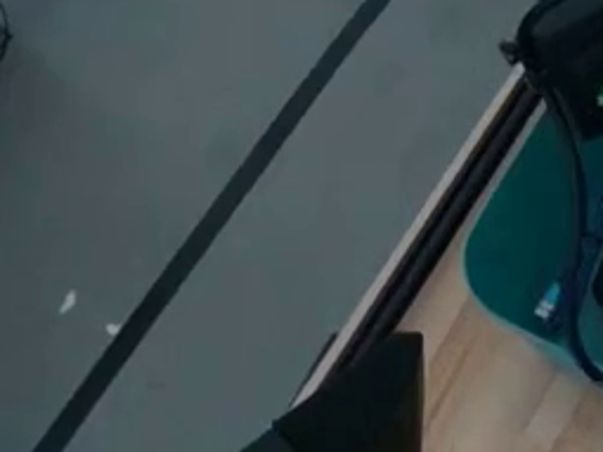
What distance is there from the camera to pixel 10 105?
2525mm

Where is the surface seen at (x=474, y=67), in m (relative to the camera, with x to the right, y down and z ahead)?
(0.407, -0.376, 1.776)

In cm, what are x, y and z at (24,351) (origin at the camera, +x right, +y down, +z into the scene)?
(-63.7, 29.9, 199.1)

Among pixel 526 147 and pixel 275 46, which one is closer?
pixel 526 147

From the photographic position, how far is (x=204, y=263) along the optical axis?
1.864m

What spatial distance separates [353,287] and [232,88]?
0.744 m

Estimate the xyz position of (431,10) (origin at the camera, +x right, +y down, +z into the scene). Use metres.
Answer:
(0.331, -0.547, 1.931)

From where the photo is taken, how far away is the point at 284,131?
1.955 m

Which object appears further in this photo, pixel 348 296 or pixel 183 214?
pixel 183 214

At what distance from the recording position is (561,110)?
1.215 feet

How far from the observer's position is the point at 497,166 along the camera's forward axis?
24.89 inches

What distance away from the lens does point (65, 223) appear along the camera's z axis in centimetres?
215.5

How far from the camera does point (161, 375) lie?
5.787ft

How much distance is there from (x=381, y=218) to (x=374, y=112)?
0.302 metres

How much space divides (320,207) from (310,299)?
0.231 m

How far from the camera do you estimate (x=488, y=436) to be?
0.527m

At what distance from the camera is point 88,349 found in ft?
6.238

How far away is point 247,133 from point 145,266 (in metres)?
0.407

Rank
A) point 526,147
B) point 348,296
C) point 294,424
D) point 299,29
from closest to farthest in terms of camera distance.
point 294,424 < point 526,147 < point 348,296 < point 299,29

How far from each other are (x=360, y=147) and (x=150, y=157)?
609 mm

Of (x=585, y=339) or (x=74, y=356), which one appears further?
(x=74, y=356)

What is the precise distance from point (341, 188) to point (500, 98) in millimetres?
1131

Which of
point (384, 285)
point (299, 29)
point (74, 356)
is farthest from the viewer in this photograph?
point (299, 29)
